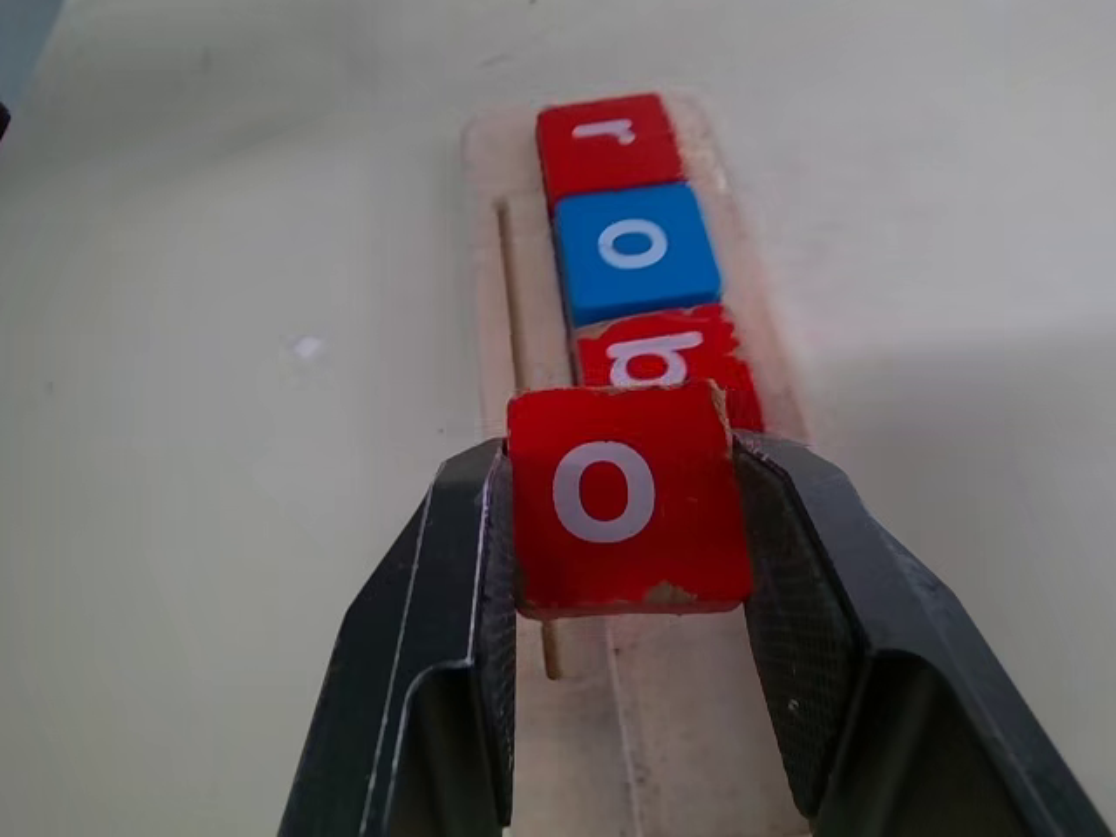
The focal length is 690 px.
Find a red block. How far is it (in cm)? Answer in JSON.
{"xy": [625, 492], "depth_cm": 9.0}
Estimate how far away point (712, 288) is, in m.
0.132
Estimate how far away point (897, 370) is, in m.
0.133
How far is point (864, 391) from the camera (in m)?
0.131
